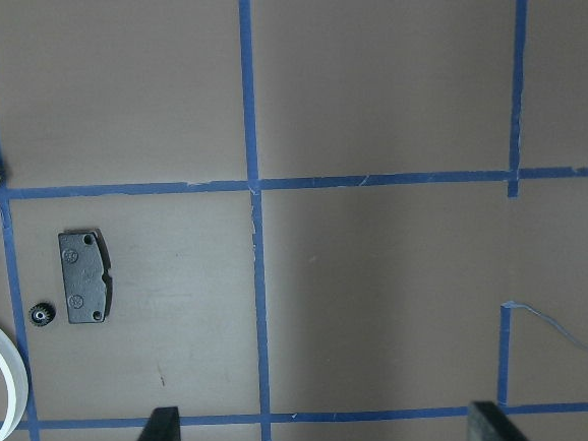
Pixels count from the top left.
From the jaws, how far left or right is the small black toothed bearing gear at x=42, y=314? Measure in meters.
0.251 m left.
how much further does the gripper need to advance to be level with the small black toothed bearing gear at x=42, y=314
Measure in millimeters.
296 mm.
